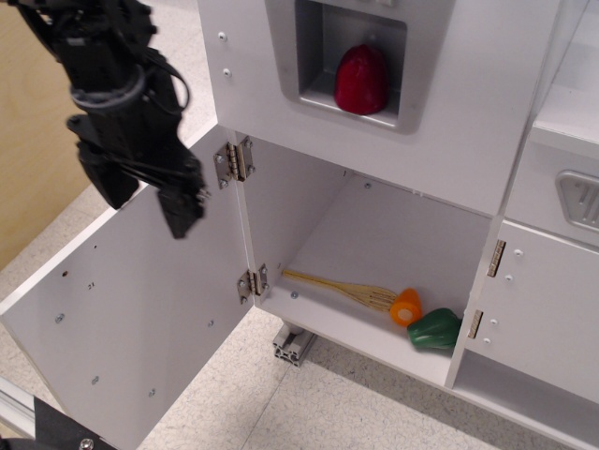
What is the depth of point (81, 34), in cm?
27.6
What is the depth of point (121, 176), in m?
0.39
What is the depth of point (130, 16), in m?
0.28
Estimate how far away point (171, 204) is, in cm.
34.1
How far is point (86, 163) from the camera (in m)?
0.36
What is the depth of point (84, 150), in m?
0.36
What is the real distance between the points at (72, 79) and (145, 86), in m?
0.04
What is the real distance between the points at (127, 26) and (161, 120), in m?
0.07
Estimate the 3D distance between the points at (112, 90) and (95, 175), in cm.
8.8
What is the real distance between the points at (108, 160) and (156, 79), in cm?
7.4
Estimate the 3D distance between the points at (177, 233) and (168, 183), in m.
0.04
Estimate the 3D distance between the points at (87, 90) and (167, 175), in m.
0.07
